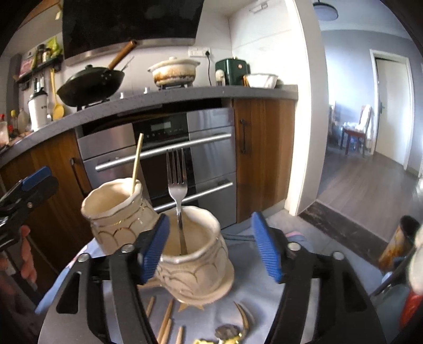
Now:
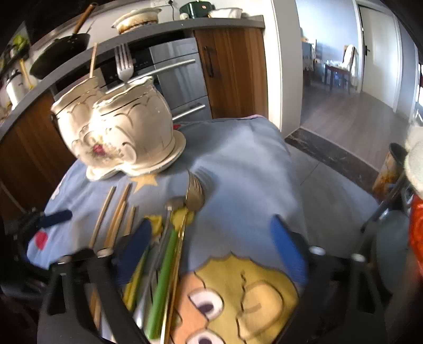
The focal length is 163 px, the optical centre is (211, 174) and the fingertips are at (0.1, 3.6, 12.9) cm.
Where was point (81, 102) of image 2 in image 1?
[124, 227]
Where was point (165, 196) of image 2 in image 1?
[214, 323]
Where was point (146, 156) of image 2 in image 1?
[198, 291]
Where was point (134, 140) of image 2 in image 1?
[194, 289]
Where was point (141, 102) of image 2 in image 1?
[210, 261]
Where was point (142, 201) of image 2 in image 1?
[189, 322]
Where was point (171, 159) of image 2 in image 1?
[222, 295]
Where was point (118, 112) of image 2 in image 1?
[184, 269]
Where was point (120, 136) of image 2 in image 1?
[180, 285]
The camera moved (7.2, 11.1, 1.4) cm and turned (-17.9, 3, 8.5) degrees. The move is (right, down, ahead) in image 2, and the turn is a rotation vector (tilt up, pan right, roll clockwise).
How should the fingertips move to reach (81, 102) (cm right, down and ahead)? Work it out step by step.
In image 1: (124, 227)
Lens distortion: too large to triangulate
Depth ≈ 13.8 cm
Right of the camera ≈ -16.2 cm
Down from the camera ≈ -8.9 cm
From the fingertips = (right, down, depth) - fingertips = (-16.2, -8.9, 13.8) - (0.1, 3.6, 12.9) = (-16.3, -12.5, 0.9) cm
Between the fingers? no
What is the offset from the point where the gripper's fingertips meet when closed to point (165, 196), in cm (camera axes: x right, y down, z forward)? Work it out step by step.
In image 1: (214, 323)
Lens distortion: too large to triangulate
Depth ≈ 18.2 cm
Right of the camera ≈ -5.4 cm
Down from the camera ≈ 2.4 cm
From the fingertips = (right, down, depth) - fingertips = (-5.4, 2.4, 18.2) - (0.1, 3.6, 12.9) = (-5.5, -1.2, 5.3) cm
Between the fingers? no
